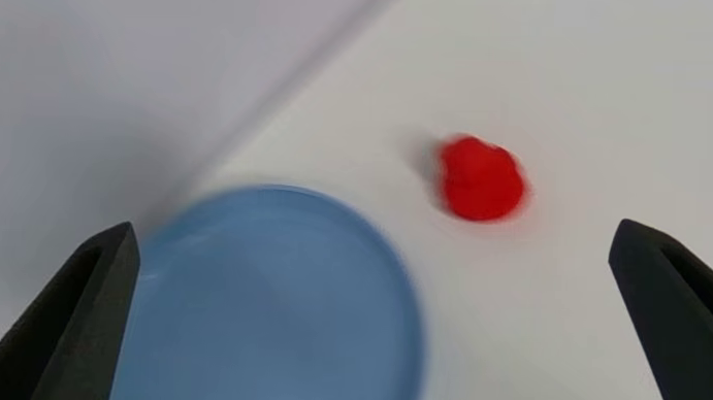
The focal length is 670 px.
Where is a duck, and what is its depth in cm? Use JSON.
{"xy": [481, 179], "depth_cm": 35.4}
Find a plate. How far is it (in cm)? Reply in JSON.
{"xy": [265, 365], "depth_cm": 38.3}
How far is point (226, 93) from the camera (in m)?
0.413
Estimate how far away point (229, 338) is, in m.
0.394
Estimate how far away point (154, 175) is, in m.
0.418
